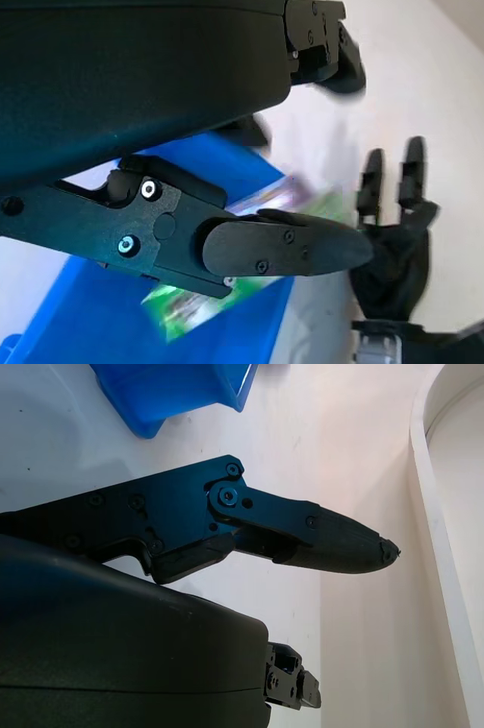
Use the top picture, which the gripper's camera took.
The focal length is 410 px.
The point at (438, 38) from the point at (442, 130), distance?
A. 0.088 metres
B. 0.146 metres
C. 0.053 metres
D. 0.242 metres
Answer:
B
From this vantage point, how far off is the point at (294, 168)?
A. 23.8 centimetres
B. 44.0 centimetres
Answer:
B
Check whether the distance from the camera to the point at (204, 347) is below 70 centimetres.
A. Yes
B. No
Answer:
A
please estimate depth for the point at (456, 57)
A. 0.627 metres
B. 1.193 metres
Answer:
A
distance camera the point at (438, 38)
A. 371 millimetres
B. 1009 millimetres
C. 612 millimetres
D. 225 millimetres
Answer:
C
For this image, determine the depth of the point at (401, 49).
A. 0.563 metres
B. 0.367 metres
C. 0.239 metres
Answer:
A
